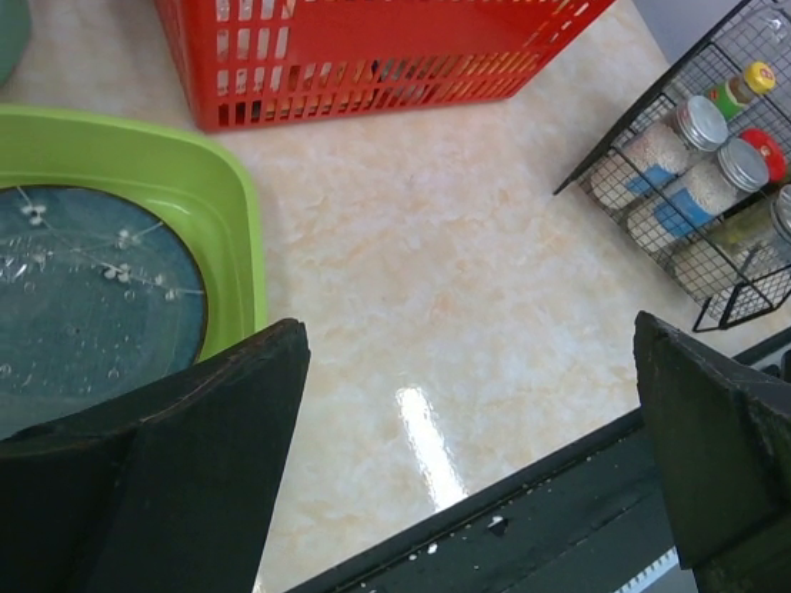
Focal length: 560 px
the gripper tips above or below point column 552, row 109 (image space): Below.
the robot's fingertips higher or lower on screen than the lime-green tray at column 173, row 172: Lower.
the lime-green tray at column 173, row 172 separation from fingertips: 395 millimetres.
